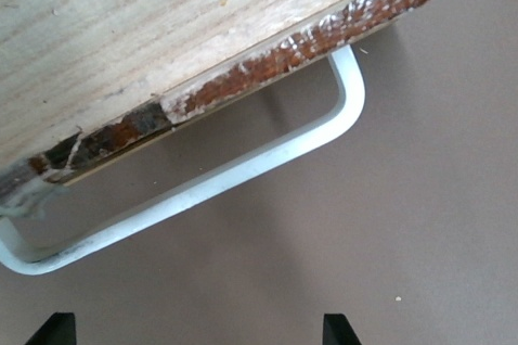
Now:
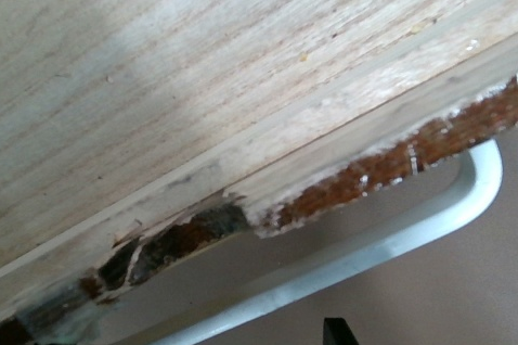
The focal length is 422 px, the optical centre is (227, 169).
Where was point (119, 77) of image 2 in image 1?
[64, 11]
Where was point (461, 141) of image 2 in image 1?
[312, 50]
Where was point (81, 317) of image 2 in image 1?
[30, 190]
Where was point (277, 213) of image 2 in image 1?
[185, 102]
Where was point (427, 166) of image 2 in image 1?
[291, 68]
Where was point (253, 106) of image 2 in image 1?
[180, 42]
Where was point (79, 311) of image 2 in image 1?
[28, 185]
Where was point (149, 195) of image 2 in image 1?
[87, 105]
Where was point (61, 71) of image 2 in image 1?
[9, 2]
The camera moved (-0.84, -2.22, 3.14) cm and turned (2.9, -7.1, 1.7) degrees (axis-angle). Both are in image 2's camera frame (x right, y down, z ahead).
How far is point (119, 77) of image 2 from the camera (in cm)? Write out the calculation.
Match in image 1: (64, 11)
Lens distortion: small
Corrected for the turn = (64, 11) rotated by (-2.9, 7.1, -1.7) degrees = (120, 44)
Parallax in y = 44 - 77 = -33 px
Pixels from centre = 44 - 169 = -125 px
Depth = (focal length * move down - pixels from centre * move ahead) / parallax = (422 * (-2.22) - (-125) * 3.14) / (-33) = (-936.84 - (-392.5)) / (-33) = -544.34 / (-33) = 16.5 cm
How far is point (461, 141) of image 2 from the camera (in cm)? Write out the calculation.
Match in image 1: (312, 50)
Lens distortion: small
Corrected for the turn = (312, 50) rotated by (-2.9, 7.1, -1.7) degrees = (363, 66)
Parallax in x = 363 - 461 = -98 px
Pixels from centre = 363 - 227 = 136 px
Depth = (focal length * move right - pixels from centre * move ahead) / parallax = (422 * (-0.84) - 136 * 3.14) / (-98) = (-354.48 - 427.04) / (-98) = -781.52 / (-98) = 8.0 cm
